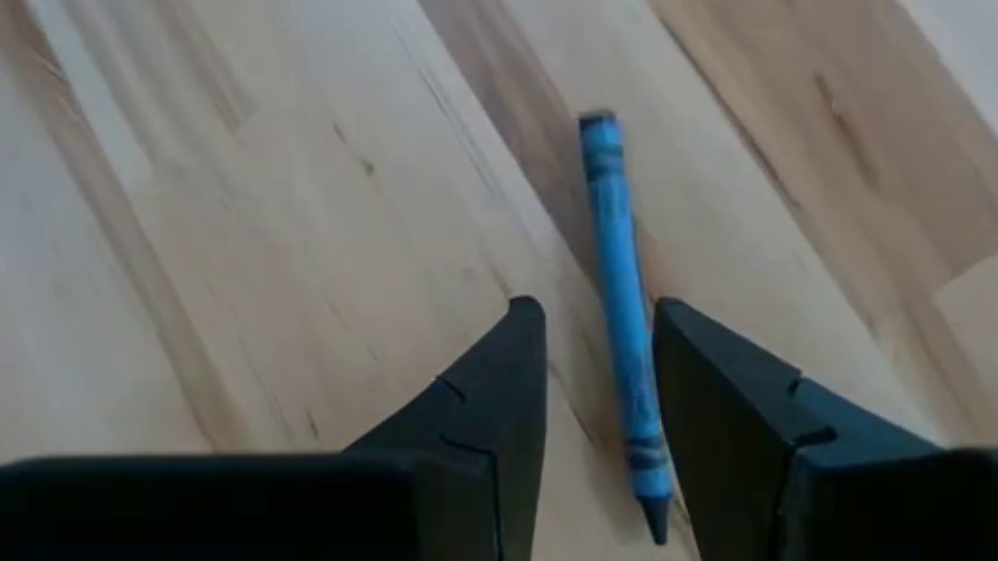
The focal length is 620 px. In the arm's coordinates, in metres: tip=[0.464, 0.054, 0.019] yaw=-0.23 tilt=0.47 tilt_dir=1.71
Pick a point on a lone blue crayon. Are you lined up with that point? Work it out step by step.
Lone blue crayon: pixel (618, 314)
Where the gripper would land: (618, 314)
Gap right in the image ~ 0.000 m
Gap up in the image ~ 0.000 m
Image right, in the arm's axes = (cos(yaw), sin(yaw)) = (cos(-0.23), sin(-0.23)) = (0.974, -0.228)
Image up, in the arm's axes = (-sin(yaw), cos(yaw)) = (0.228, 0.974)
Move = gap right * image right + gap up * image up = 0.000 * (0.974, -0.228) + 0.000 * (0.228, 0.974) = (0.000, 0.000) m
Goal = tip + move = (0.464, 0.054) + (0.000, 0.000) = (0.464, 0.054) m
Length of the move = sqrt(0.000**2 + 0.000**2) = 0.000 m
Lined up (within 0.02 m)? 0.000 < 0.02, so yes
